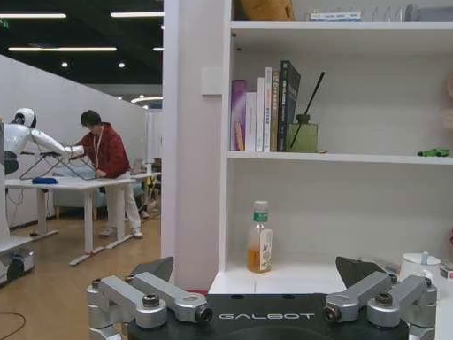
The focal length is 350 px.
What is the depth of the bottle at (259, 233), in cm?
99.1
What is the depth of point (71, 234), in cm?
429.4
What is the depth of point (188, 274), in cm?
126.5
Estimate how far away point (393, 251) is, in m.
1.175
